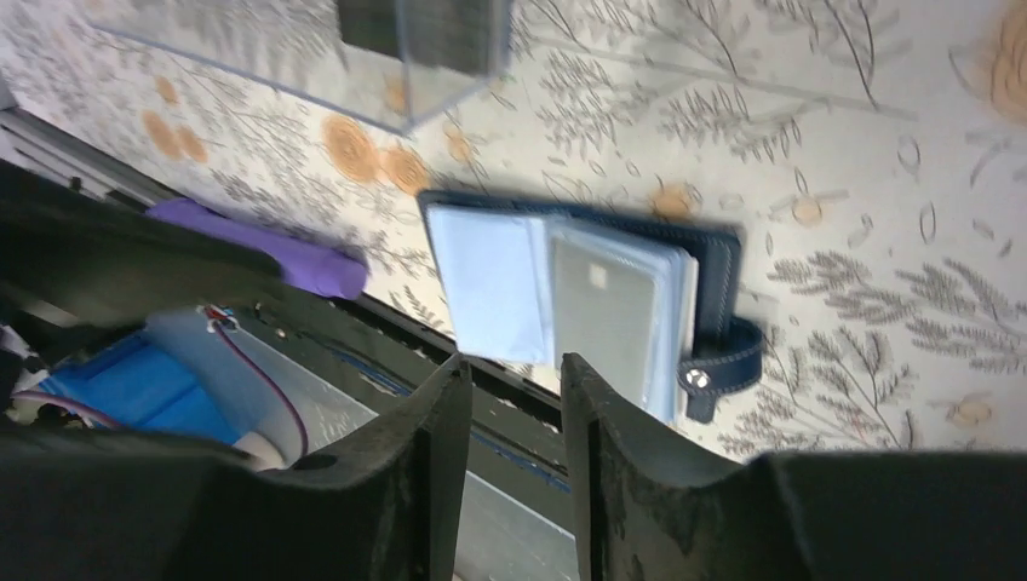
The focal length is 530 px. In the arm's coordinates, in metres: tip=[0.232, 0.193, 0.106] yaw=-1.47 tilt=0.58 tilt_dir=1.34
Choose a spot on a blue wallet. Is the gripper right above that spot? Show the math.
Blue wallet: at (722, 368)
Spot straight below the gripper: (647, 205)
Offset right in the image: about 0.049 m
Offset up in the image: about -0.053 m
Image right, in the arm's axes = (cos(yaw), sin(yaw)) = (cos(-1.47), sin(-1.47)) = (0.101, -0.995)
Image up, in the arm's axes = (-sin(yaw), cos(yaw)) = (0.995, 0.101)
Move = offset right * image right + offset up * image up = 0.049 * (0.101, -0.995) + (-0.053) * (0.995, 0.101) = (-0.048, -0.054) m
Goal = tip + move = (0.232, 0.193) + (-0.048, -0.054) = (0.184, 0.139) m
Distance to move = sqrt((-0.048)^2 + (-0.054)^2) = 0.072 m
Lined up (within 0.02 m)? 0.072 >= 0.02, so no
